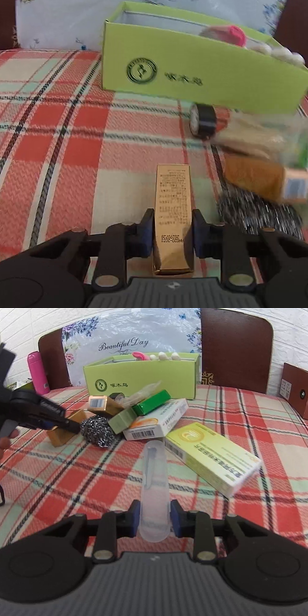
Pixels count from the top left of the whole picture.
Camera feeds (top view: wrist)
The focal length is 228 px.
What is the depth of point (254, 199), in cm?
16.0
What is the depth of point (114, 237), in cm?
8.7
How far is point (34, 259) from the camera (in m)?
0.065
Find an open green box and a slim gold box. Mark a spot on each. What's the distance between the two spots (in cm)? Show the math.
Open green box: pixel (195, 74), depth ≈ 25.7 cm
Slim gold box: pixel (173, 212), depth ≈ 13.1 cm
Difference across the image ≈ 13.4 cm
Depth difference = 25.7 - 13.1 = 12.6 cm
Total distance = √(difference across the image² + depth difference²) = √(13.4² + 12.6²) = 18.4 cm
